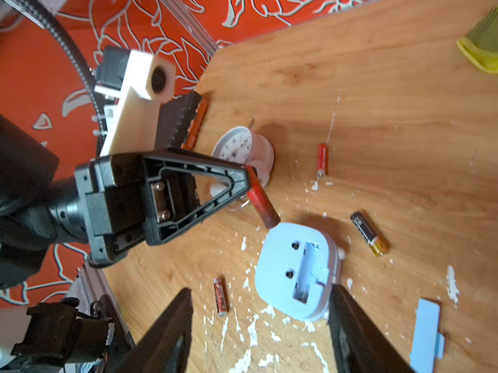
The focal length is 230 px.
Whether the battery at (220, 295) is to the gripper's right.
No.
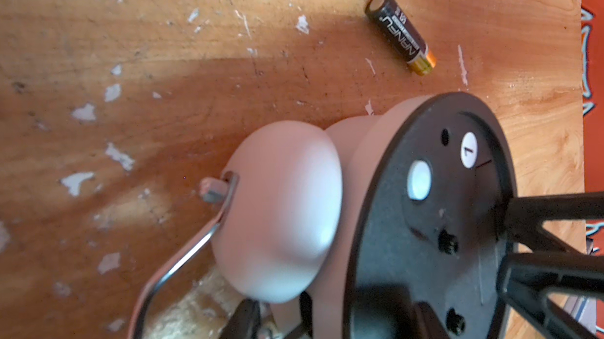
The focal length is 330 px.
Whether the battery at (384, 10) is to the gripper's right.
Yes.
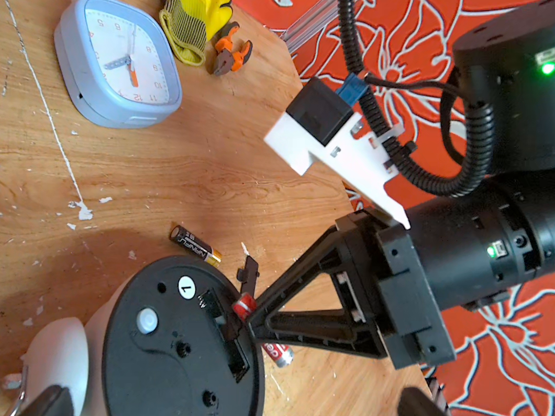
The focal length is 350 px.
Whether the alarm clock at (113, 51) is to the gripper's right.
No.
